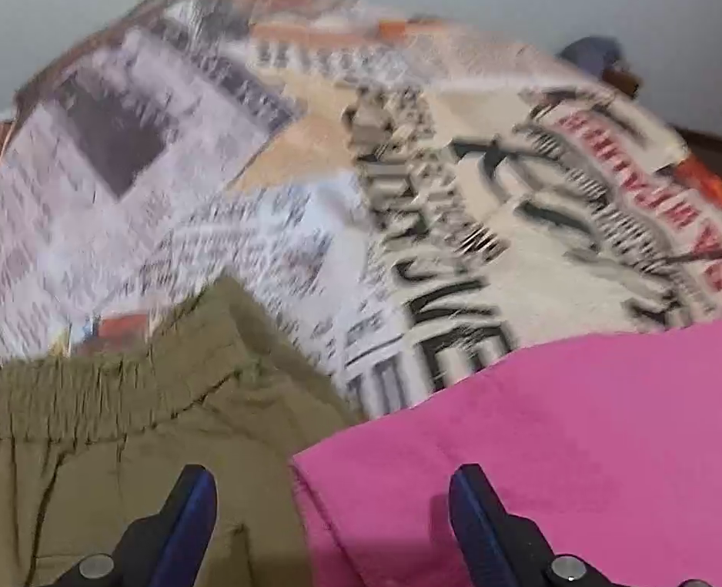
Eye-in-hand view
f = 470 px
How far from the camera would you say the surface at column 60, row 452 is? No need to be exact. about 19 cm
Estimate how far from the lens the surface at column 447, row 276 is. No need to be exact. about 23 cm
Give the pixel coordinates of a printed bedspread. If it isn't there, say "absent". column 193, row 182
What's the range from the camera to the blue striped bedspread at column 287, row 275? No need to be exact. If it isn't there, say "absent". absent
